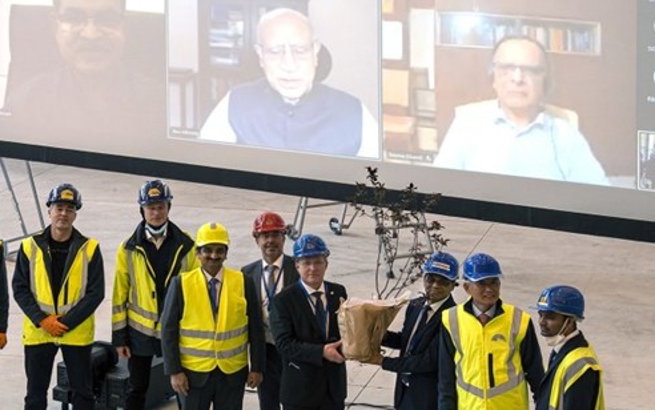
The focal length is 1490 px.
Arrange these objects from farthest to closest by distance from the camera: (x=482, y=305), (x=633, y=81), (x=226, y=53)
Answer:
(x=226, y=53)
(x=633, y=81)
(x=482, y=305)

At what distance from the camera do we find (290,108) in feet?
36.5

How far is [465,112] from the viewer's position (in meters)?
10.4

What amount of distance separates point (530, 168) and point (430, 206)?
73 cm

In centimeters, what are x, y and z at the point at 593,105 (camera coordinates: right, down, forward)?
(175, -65, 984)

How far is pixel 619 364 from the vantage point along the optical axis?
35.4ft

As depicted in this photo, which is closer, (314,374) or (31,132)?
(314,374)

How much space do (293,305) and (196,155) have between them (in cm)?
400

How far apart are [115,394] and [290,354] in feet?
6.94

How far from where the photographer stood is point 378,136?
10760 millimetres

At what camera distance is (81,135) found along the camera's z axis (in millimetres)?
12300

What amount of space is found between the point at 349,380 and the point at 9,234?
5200 millimetres

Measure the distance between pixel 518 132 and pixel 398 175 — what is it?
1.00 m

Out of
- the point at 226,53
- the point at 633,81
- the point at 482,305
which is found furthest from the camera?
the point at 226,53

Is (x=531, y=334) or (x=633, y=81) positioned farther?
(x=633, y=81)

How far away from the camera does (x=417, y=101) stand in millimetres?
10596

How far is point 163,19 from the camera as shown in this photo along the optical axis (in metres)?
11.7

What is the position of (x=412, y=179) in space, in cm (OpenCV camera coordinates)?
(60, -19, 1065)

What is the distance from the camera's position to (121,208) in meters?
15.4

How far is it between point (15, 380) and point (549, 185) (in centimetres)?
395

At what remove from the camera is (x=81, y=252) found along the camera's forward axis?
343 inches

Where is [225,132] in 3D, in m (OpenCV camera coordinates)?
(-0.79, -0.56, 11.49)

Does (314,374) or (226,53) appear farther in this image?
(226,53)
